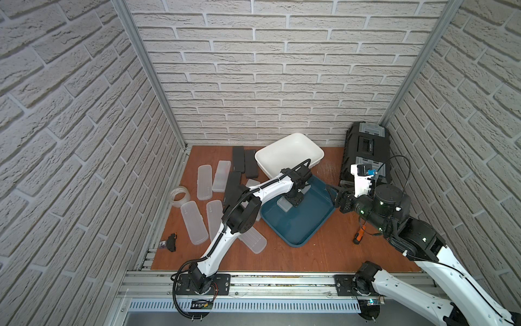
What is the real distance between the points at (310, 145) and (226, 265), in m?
0.757
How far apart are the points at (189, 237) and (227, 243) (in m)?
0.343
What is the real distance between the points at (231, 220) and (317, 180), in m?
0.526
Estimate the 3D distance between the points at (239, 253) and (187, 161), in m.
0.619
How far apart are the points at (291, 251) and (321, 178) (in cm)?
42.9
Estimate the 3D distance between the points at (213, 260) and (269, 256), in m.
0.285
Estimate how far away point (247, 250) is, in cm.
84.1
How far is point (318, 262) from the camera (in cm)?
81.7
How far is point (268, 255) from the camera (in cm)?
83.4
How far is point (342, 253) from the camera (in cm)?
83.9
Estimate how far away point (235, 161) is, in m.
1.124
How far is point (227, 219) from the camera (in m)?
0.609
